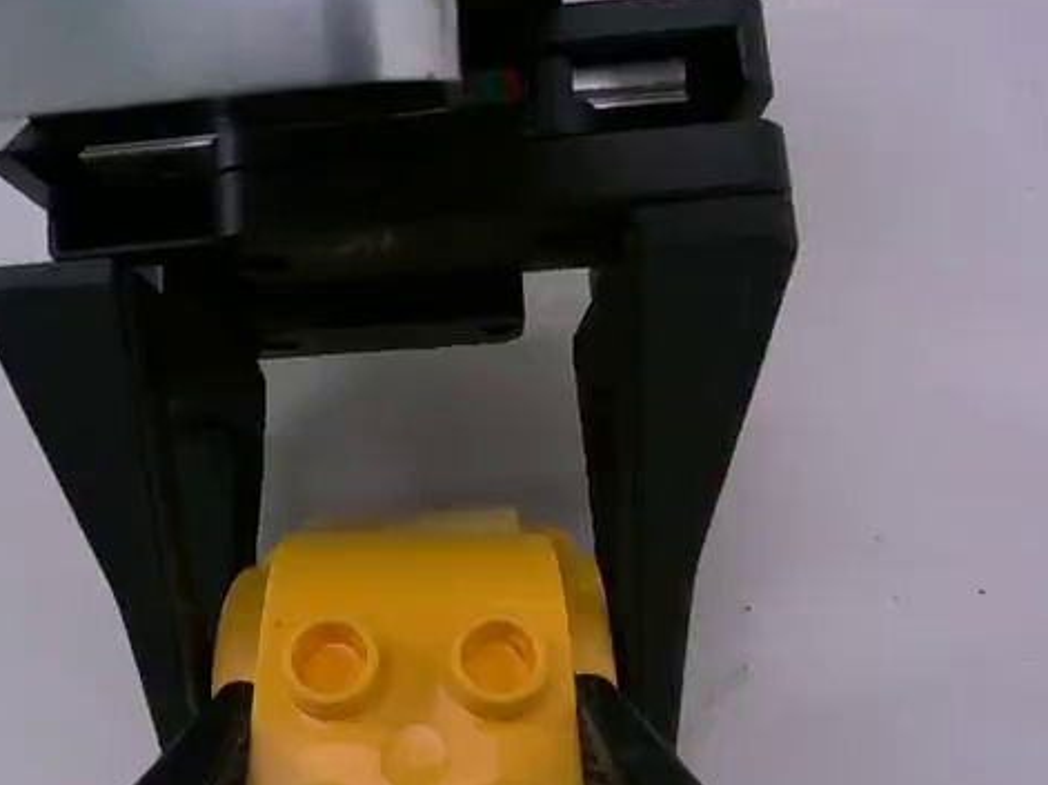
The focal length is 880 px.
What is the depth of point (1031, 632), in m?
0.138
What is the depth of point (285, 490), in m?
0.169
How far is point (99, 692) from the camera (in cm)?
14.8
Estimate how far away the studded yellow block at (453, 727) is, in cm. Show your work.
True size ≈ 3.1 cm
Edge pixels: (252, 727), (575, 727)
Apparent size = 575 − 252 = 323 px
Distance from the camera = focal length × true size / apparent size = 880 × 3.1 / 323 = 8.4 cm
